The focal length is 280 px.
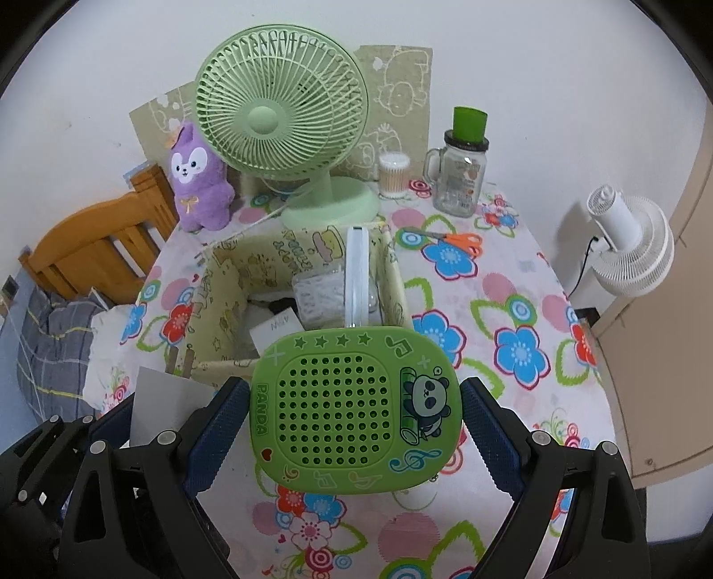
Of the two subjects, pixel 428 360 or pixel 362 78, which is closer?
pixel 428 360

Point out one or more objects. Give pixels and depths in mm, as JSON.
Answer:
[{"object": "counter", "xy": [512, 285], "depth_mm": 342}, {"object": "green panda speaker", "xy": [355, 412], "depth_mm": 105}]

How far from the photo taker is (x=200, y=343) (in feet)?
0.732

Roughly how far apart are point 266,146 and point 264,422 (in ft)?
0.944

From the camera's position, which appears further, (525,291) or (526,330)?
(525,291)

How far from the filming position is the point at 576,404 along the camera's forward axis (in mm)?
233

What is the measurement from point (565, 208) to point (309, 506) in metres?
0.855

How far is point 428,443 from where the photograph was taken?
9.8 centimetres

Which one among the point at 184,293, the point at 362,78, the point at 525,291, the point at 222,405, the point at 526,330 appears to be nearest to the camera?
the point at 222,405

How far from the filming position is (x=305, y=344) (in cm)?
11.9

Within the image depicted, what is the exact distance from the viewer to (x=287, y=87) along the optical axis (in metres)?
0.201

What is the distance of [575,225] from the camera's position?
23.79 inches

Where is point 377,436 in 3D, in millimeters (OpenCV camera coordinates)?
(9, 53, 102)

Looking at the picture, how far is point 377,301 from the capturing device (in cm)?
32.7

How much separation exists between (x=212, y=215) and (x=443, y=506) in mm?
552

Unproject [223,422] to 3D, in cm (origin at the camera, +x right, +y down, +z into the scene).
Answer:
(-4.7, 4.2, 8.4)

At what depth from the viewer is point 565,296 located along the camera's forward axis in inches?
12.78

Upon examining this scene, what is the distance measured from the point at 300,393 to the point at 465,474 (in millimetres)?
209
